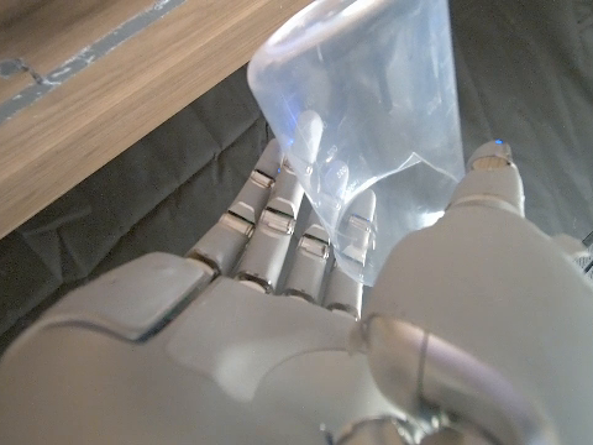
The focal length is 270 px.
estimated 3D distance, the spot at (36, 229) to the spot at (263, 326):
0.522m.
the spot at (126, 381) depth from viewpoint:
0.055m.
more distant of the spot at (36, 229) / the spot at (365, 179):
The spot at (36, 229).
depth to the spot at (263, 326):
0.067m.
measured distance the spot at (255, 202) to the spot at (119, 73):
0.199m.
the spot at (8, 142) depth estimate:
0.223m.
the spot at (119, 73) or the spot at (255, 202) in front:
The spot at (255, 202).
